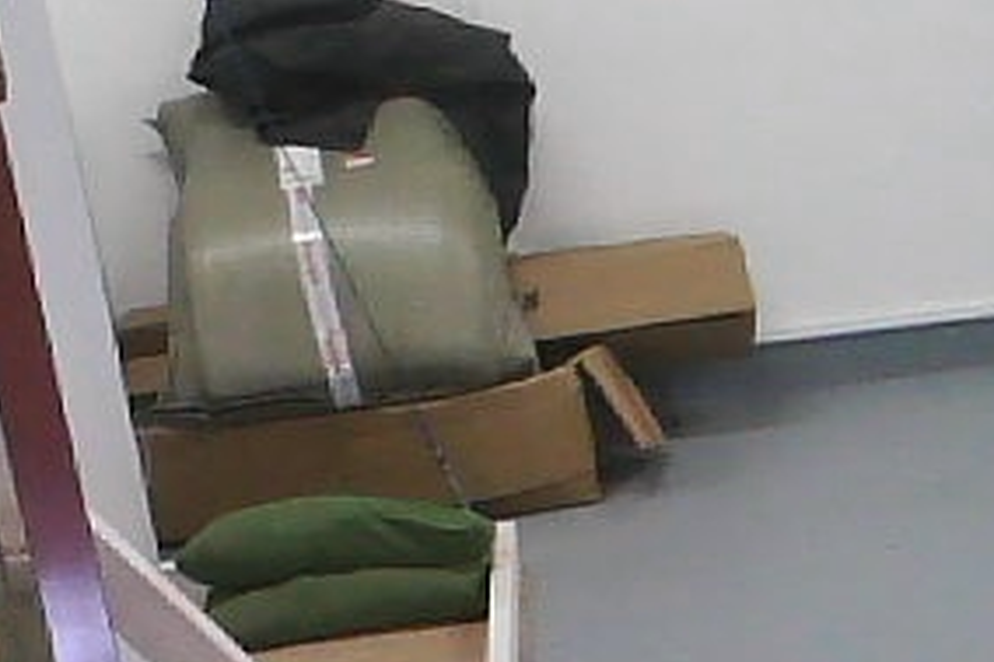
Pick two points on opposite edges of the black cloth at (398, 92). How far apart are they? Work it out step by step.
Real size ≈ 62.7 cm
Endpoints: (204, 18), (527, 142)
Size in the image = √((527 − 204)² + (142 − 18)²) = 346 px
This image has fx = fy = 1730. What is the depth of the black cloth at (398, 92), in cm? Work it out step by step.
Distance = focal length × real size / size in the image = 1730 × 62.7 / 346 = 313.5 cm
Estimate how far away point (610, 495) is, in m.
3.150
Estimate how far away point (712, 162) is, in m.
3.496
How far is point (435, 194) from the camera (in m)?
3.045
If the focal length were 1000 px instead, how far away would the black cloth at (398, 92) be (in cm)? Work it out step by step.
Distance = focal length × real size / size in the image = 1000 × 62.7 / 346 = 181.2 cm
